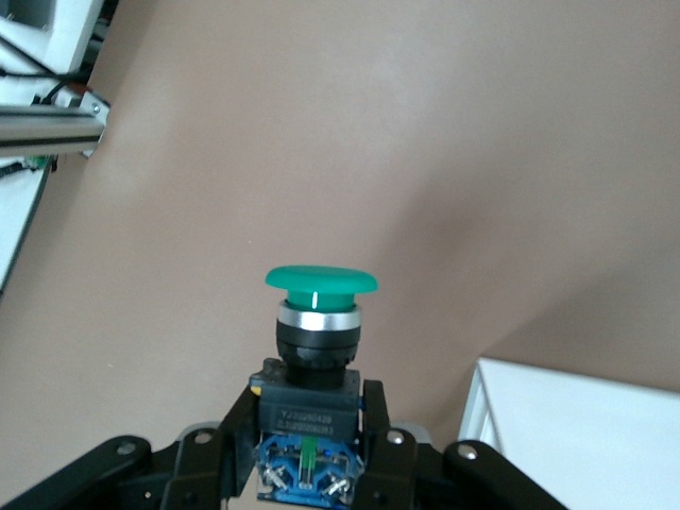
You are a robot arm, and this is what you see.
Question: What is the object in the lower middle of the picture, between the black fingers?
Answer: It is a push button with a green mushroom-shaped top, a silver ring and a black and blue body.

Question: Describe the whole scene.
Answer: A black gripper at the bottom holds a green push-button switch in front of a plain beige surface. A white box-like object is at the lower right, and part of a metal frame with cables and white panels shows at the upper left.

Question: How far from the camera would you say the button at pixel x=319, y=319 is? (in mm) Tell me briefly.
Answer: Estimated at 133 mm.

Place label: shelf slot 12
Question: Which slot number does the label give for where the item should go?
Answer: Slot 12

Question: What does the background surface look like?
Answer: It is a plain, smooth beige or tan surface with soft shadows on it.

